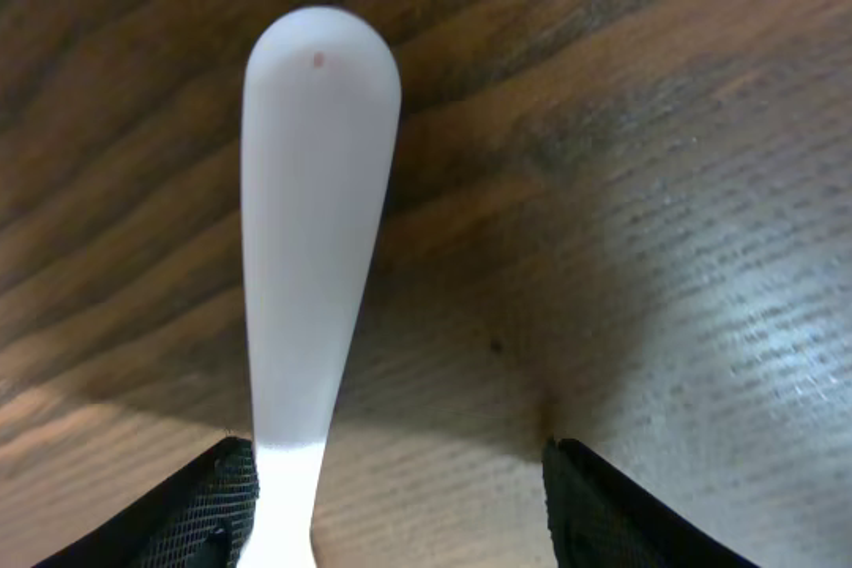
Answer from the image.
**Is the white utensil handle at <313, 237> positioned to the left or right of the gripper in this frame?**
left

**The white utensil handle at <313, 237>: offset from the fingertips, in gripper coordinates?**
left by 1.2 cm, up by 4.3 cm, forward by 0.7 cm

